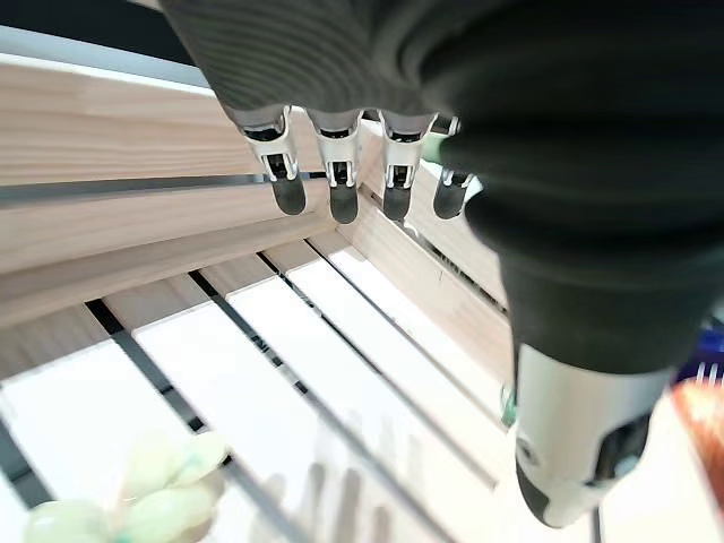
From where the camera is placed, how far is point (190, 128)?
22.7 centimetres

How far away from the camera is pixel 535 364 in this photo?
0.234 feet

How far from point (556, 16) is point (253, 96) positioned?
67 mm

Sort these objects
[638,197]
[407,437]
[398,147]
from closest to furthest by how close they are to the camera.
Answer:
[638,197] < [398,147] < [407,437]

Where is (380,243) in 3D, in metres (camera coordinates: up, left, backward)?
(0.067, -0.015, -0.480)

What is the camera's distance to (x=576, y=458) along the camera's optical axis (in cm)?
7.5

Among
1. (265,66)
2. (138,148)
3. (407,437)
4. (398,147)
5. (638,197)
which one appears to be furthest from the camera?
(407,437)

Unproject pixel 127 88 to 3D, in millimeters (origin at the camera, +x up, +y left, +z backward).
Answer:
(104, 123, -180)

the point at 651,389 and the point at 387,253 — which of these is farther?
the point at 387,253

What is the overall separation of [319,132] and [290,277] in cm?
26.2

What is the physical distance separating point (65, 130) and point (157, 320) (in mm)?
144

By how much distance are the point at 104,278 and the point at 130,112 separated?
12.3 cm

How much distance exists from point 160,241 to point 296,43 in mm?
276

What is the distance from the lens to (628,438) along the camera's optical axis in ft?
0.23

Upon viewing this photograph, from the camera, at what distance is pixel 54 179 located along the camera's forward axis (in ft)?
0.62

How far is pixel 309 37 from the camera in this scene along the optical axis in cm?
6.2

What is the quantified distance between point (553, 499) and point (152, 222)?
0.29 metres

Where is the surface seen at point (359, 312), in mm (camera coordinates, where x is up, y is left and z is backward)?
(-23, 12, -413)

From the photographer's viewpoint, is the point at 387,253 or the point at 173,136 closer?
the point at 173,136

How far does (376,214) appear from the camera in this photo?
1.552 ft

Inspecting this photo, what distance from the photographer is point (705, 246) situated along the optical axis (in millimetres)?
50

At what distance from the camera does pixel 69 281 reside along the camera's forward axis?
236 mm
